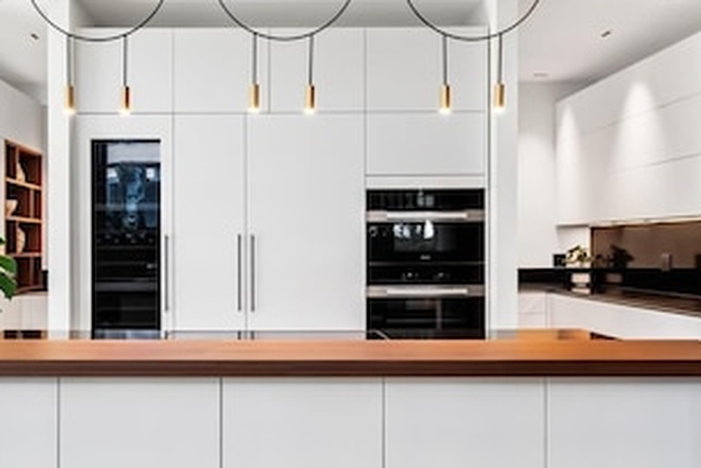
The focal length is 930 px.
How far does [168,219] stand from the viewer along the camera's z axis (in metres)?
5.20

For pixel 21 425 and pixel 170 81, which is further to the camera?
pixel 170 81

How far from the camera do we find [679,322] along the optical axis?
559cm

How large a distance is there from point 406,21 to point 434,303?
1.81m

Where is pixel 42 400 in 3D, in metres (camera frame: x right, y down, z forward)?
(-0.93, 0.50, 2.72)

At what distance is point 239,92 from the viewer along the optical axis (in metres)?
5.26

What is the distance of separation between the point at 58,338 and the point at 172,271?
2.04 meters

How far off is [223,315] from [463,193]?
1542mm

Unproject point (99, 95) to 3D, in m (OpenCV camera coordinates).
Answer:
(-1.43, -0.79, 5.15)

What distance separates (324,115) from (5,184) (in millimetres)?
3222

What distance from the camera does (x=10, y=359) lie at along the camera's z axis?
8.37 feet

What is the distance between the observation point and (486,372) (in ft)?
8.81

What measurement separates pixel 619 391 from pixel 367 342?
767 millimetres

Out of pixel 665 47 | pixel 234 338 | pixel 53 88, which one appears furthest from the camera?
pixel 665 47

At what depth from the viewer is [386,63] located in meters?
5.36

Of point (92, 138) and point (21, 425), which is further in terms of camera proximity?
point (92, 138)

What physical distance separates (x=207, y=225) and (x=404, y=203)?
1.14m

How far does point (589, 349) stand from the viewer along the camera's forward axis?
289 centimetres

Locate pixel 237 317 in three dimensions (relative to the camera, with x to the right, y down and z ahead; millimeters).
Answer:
(-656, 481, 5292)

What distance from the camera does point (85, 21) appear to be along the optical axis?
5577 mm

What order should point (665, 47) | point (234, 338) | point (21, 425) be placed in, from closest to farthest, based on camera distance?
point (21, 425), point (234, 338), point (665, 47)

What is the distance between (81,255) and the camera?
5078 millimetres

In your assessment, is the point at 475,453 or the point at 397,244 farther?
the point at 397,244
